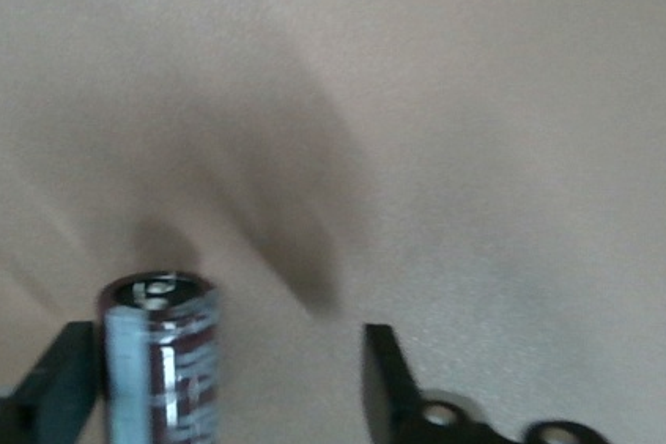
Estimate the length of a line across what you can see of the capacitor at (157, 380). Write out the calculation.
True size ≈ 2.6 cm
Endpoints: (105, 384), (218, 376)
Size in pixels = sqrt((218 - 105)^2 + (384 - 376)^2) = 113 px
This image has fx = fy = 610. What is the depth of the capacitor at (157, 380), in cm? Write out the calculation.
Distance = focal length * true size / size in pixels = 610 * 2.6 / 113 = 14.0 cm
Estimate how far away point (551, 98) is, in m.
0.17
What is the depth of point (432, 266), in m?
0.17
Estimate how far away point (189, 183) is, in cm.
16.7
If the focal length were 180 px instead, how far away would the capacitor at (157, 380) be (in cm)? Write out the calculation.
Distance = focal length * true size / size in pixels = 180 * 2.6 / 113 = 4.1 cm
